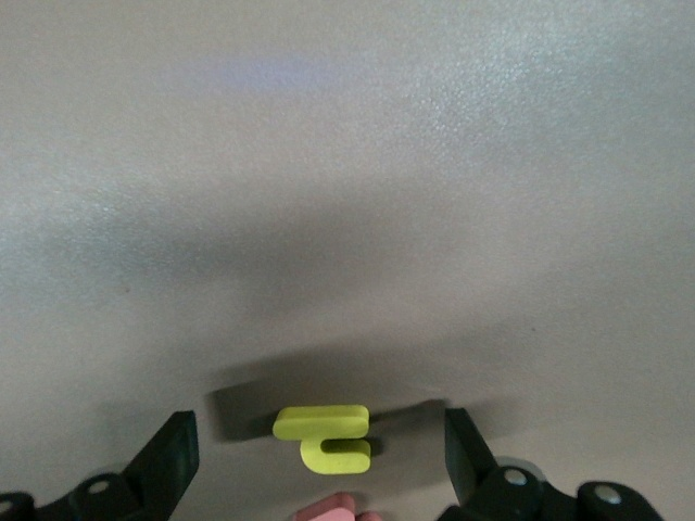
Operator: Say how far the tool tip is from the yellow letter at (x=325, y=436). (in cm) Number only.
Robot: 1.7
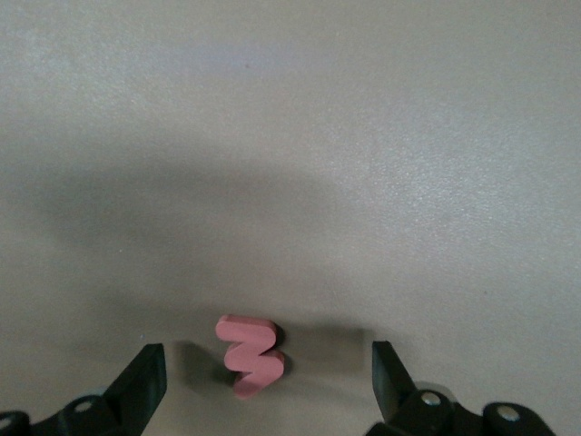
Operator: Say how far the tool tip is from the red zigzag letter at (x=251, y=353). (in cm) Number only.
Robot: 1.6
